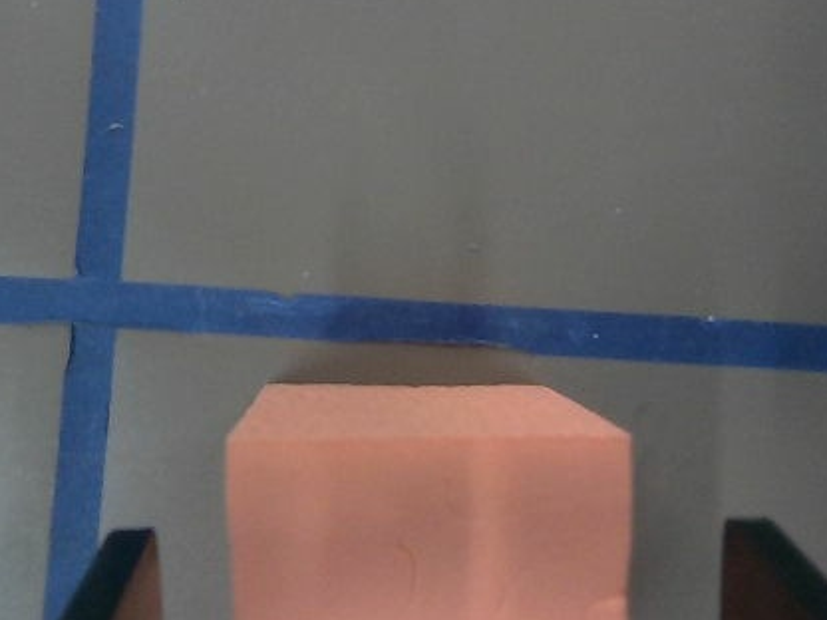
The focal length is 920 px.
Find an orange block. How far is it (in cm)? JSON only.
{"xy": [430, 537], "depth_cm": 13.3}
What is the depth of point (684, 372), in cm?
19.3
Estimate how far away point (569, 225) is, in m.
0.19
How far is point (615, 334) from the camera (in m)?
0.19
